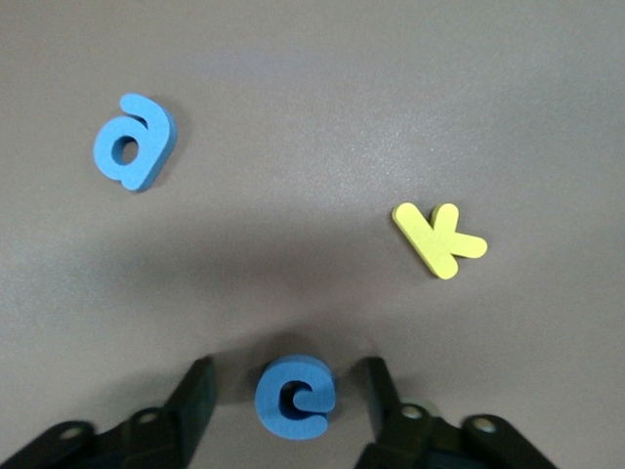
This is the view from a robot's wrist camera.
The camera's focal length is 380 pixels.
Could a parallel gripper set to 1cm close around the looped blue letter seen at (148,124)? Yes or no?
no
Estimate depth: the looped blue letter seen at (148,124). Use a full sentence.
In this image, the depth of the looped blue letter seen at (148,124) is roughly 0.139m.
